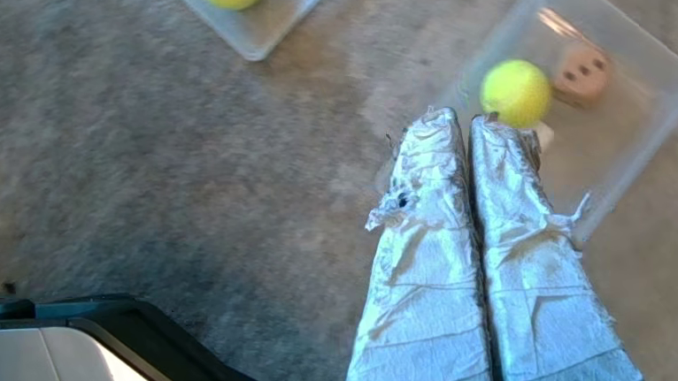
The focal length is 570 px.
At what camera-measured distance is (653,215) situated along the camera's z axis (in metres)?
0.541

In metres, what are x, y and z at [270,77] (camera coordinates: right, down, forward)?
(-0.071, -0.119, 0.604)

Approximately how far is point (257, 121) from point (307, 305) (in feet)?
0.654

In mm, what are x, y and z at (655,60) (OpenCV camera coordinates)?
(299, -123, 495)

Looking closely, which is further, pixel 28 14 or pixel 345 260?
pixel 28 14

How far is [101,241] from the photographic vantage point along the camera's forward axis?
63.6 cm

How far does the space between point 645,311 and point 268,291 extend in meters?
0.390

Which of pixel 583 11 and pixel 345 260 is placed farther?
pixel 345 260

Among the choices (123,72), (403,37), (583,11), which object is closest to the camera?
(583,11)

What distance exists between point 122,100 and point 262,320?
277 millimetres

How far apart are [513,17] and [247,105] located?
0.292 metres

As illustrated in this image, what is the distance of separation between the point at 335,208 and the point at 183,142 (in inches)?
6.93

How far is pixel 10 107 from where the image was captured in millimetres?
651

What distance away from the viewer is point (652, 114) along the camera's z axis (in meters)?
0.530

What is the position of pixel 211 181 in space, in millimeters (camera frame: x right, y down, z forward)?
(-131, -9, 616)

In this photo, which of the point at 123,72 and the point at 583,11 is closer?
the point at 583,11

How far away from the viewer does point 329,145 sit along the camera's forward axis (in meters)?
0.595

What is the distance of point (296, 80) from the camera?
60.0 cm

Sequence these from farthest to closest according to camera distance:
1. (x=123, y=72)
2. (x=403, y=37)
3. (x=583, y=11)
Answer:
(x=123, y=72)
(x=403, y=37)
(x=583, y=11)

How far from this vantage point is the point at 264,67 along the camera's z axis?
60.5 cm

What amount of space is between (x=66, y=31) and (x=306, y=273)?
367 millimetres

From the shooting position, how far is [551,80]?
1.684ft

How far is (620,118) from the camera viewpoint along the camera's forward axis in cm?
54.3
